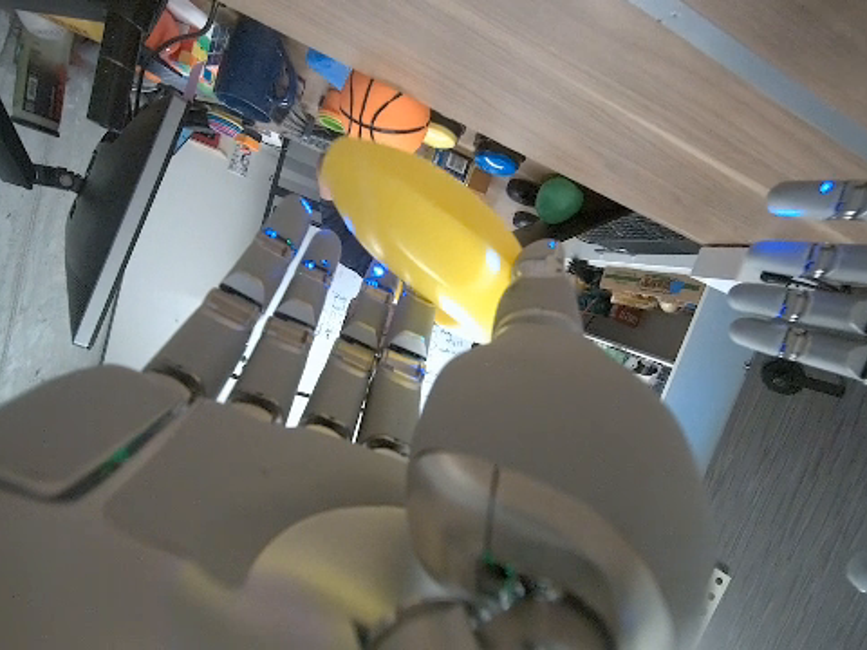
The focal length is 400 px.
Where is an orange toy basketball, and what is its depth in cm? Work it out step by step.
Pixel: (385, 116)
Edges: (343, 100), (425, 127)
Apparent size = sqrt((425 - 343)^2 + (127 - 100)^2) = 86 px
Physical size: about 10.2 cm
Distance from the camera = focal length * physical size / apparent size = 400 * 10.2 / 86 = 47.4 cm
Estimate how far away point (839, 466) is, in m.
0.91
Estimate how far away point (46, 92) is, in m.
0.79
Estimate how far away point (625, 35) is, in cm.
26.0
